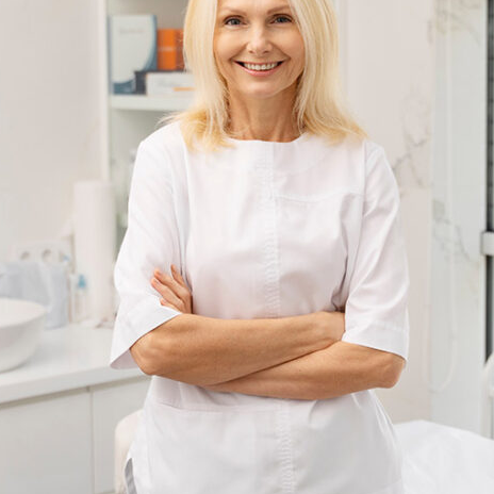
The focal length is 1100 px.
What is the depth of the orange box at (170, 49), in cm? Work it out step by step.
Edge pixels: (170, 28), (170, 71)
Real size: about 11.4 cm
Apparent size = 71 - 28 = 43 px
Distance = focal length * real size / apparent size = 1100 * 11.4 / 43 = 291.6 cm
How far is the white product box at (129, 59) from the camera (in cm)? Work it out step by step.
Edge pixels: (131, 14), (131, 94)
Real size: about 21.5 cm
Apparent size = 94 - 14 = 80 px
Distance = focal length * real size / apparent size = 1100 * 21.5 / 80 = 295.6 cm
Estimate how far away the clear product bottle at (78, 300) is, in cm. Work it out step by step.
Edge pixels: (79, 273), (79, 322)
Real size: about 13.0 cm
Apparent size = 322 - 273 = 49 px
Distance = focal length * real size / apparent size = 1100 * 13.0 / 49 = 291.8 cm
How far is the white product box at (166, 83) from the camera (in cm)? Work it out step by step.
Edge pixels: (145, 84), (193, 83)
Real size: about 12.5 cm
Apparent size = sqrt((193 - 145)^2 + (84 - 83)^2) = 48 px
Distance = focal length * real size / apparent size = 1100 * 12.5 / 48 = 286.5 cm
